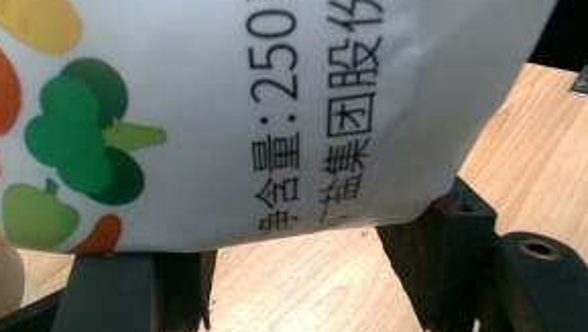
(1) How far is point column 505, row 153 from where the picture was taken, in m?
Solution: Approx. 0.283 metres
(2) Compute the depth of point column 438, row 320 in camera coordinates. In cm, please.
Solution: Approx. 8.3 centimetres
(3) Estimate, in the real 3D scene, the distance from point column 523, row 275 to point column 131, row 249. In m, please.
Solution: Approx. 0.056 metres
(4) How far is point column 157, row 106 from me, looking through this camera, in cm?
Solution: Approx. 4.8 centimetres
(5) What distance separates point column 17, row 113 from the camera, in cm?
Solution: Approx. 4.7 centimetres
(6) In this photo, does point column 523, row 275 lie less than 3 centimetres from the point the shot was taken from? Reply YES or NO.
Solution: NO
